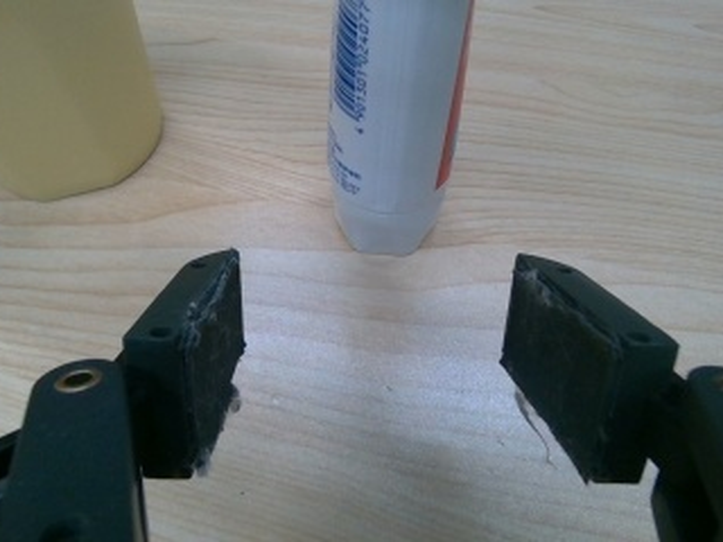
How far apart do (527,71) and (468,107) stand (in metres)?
0.038

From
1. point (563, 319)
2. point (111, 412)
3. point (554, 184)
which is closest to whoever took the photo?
point (111, 412)

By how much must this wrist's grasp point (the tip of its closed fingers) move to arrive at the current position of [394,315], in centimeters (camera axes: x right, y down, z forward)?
(0.7, 0.8, 4.5)

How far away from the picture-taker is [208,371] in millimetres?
79

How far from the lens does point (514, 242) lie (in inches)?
6.84

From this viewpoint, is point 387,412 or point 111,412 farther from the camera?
point 387,412

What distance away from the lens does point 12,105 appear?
142 mm

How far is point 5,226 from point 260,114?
0.356 ft

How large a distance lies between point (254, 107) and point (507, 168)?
110mm

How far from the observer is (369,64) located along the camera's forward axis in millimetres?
112

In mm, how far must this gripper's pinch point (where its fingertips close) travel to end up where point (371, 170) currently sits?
40

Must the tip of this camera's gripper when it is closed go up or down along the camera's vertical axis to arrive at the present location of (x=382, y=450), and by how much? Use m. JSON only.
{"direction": "down", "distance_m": 0.043}

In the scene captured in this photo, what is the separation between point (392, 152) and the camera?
0.129m

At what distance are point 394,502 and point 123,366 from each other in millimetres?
87

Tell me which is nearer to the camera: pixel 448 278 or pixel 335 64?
pixel 335 64

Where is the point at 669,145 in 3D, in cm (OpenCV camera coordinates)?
(12.2, -5.0, 20.0)

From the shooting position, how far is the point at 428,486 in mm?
131

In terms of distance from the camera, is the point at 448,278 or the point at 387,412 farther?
the point at 448,278

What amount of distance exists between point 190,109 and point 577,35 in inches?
7.37

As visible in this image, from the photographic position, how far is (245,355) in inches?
5.87

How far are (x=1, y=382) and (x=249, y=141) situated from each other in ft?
0.402

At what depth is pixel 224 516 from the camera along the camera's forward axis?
0.125 metres

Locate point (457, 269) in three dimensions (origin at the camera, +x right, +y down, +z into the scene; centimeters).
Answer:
(3.2, 0.0, 16.7)

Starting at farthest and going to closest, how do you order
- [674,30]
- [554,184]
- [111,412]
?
[674,30] > [554,184] > [111,412]

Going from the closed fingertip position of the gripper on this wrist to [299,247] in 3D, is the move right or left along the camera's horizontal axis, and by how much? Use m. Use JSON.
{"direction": "left", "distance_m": 0.025}

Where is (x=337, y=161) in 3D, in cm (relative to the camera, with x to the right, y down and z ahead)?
(-0.7, -3.1, 13.9)

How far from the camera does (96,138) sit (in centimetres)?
16.5
